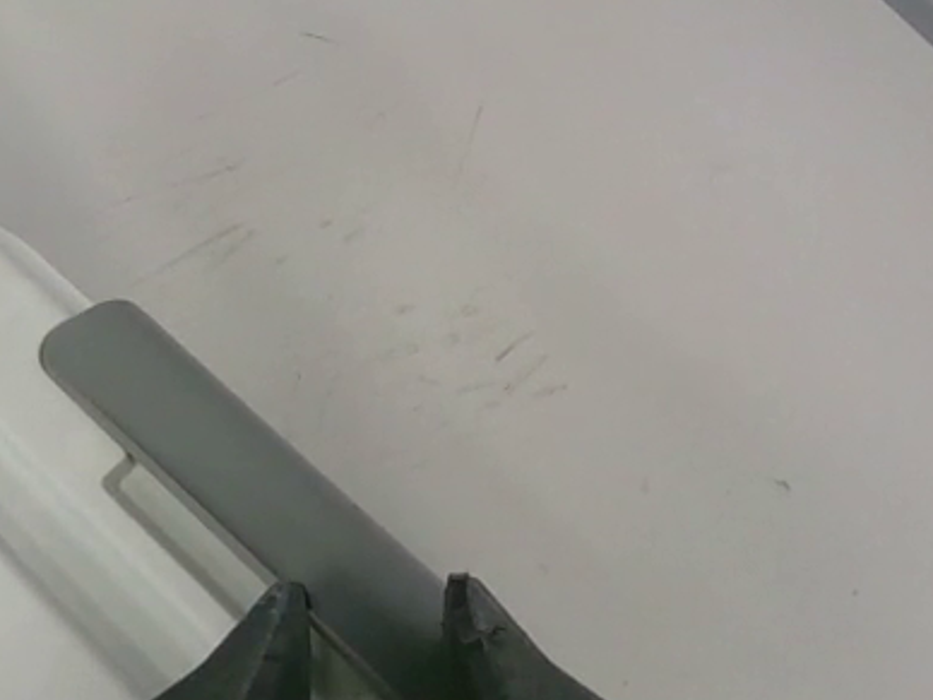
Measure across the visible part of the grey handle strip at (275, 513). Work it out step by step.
Real size: about 1.7 cm
Endpoints: (242, 548), (317, 470)
Size in the image = sqrt((317 - 242)^2 + (548 - 470)^2) = 108 px
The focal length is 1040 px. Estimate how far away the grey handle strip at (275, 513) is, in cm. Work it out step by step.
Depth = focal length * real size / size in the image = 1040 * 1.7 / 108 = 16.4 cm
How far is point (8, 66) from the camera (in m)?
0.404
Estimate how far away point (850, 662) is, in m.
0.301
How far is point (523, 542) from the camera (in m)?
0.318
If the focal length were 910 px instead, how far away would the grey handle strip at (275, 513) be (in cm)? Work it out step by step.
Depth = focal length * real size / size in the image = 910 * 1.7 / 108 = 14.3 cm
